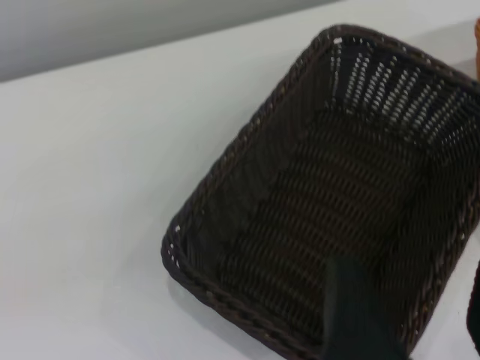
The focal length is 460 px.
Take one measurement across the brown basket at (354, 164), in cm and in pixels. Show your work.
Physical size ≈ 21.9 cm
Edges: (241, 130), (453, 267)
Size in the image = √((453 − 241)² + (267 − 130)²) = 252 px
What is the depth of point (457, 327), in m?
0.459
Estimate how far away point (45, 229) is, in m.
0.514
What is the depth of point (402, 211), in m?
0.491
